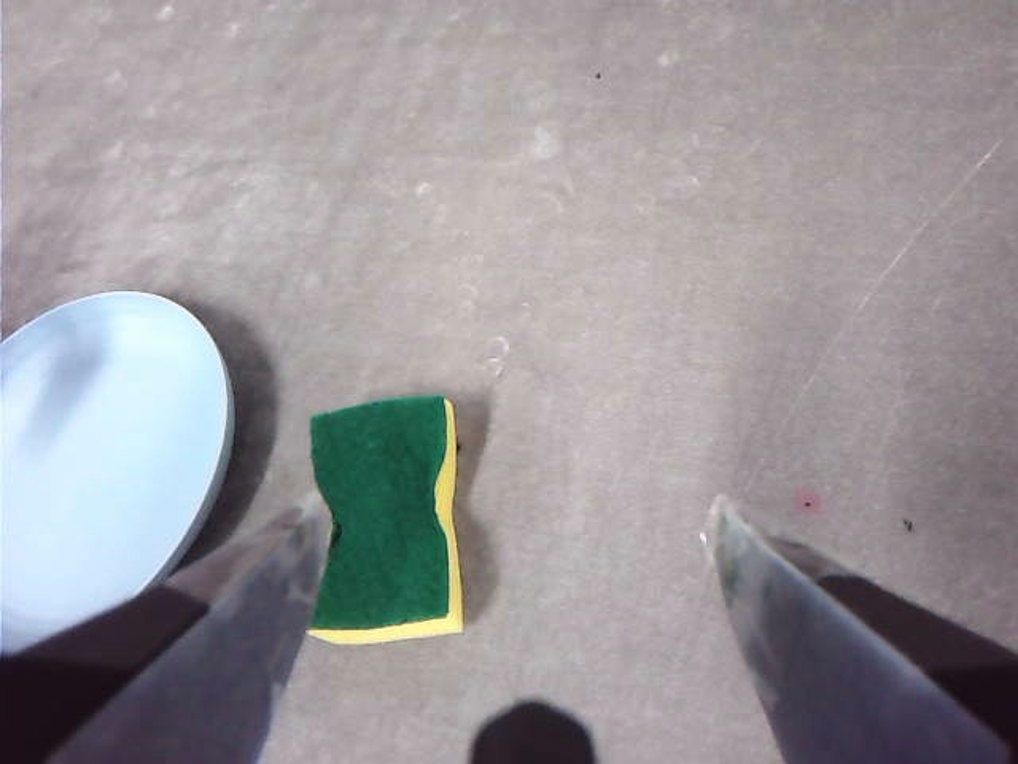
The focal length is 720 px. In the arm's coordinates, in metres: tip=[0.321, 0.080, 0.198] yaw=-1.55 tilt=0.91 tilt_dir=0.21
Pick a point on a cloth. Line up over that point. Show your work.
Cloth: at (388, 518)
Spot straight below the gripper: (618, 665)
Error right in the image ≈ -0.091 m
Error up in the image ≈ 0.055 m
Image right, in the arm's axes = (cos(yaw), sin(yaw)) = (cos(-1.55), sin(-1.55)) = (0.021, -1.000)
Image up, in the arm's axes = (-sin(yaw), cos(yaw)) = (1.000, 0.021)
Move = error right × image right + error up × image up = -0.091 × (0.021, -1.000) + 0.055 × (1.000, 0.021) = (0.053, 0.092) m
New position = tip + move = (0.321, 0.080) + (0.053, 0.092) = (0.374, 0.172) m
Length of the move = √(0.053² + 0.092²) = 0.106 m
Lined up to begin with (within 0.02 m)? 0.106 ≥ 0.02, so no
